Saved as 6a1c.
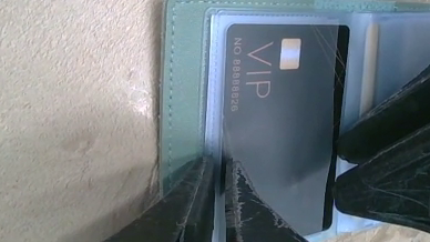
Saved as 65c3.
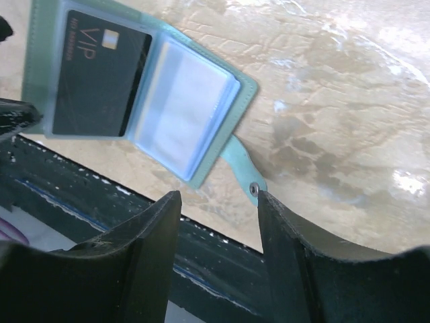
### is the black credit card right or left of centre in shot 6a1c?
Right

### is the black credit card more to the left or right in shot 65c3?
Left

